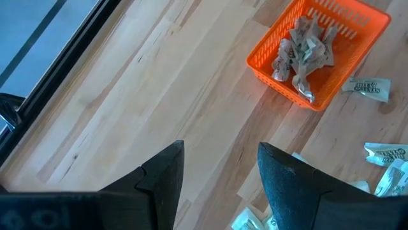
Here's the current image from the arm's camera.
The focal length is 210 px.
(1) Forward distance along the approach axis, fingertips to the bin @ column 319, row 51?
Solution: ~208 mm
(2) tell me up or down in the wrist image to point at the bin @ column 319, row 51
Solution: Up
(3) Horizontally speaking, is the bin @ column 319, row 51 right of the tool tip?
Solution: Yes
